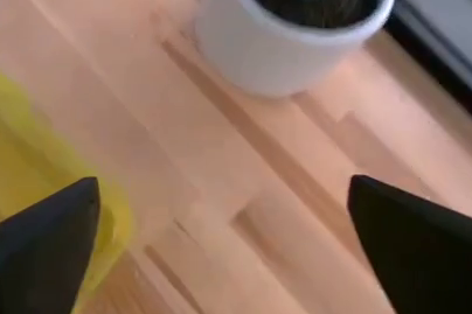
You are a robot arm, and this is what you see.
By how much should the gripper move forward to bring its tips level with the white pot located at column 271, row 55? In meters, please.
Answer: 0.108
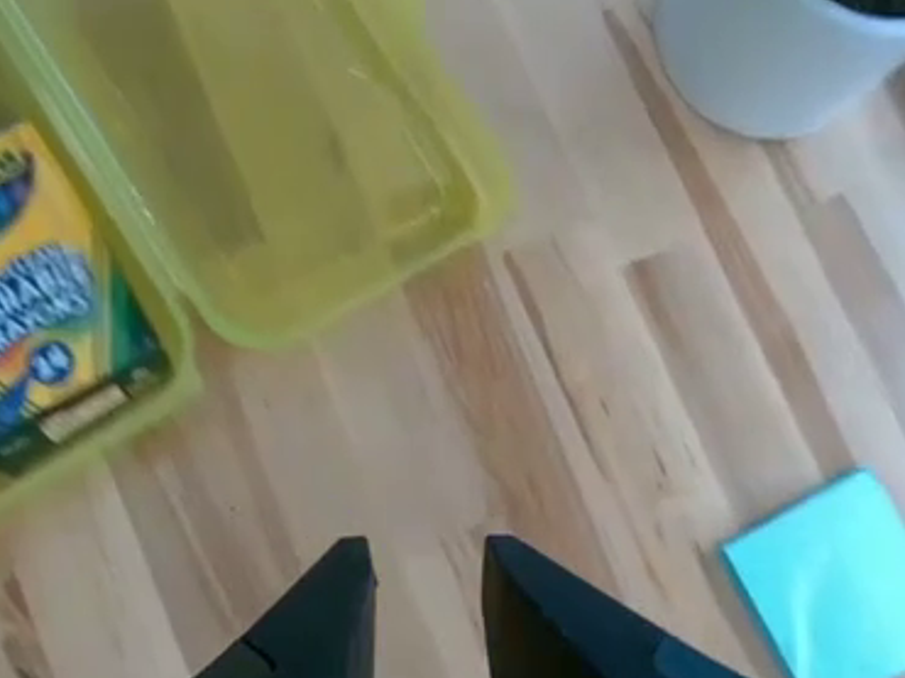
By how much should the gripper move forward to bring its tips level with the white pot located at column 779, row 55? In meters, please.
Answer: 0.244
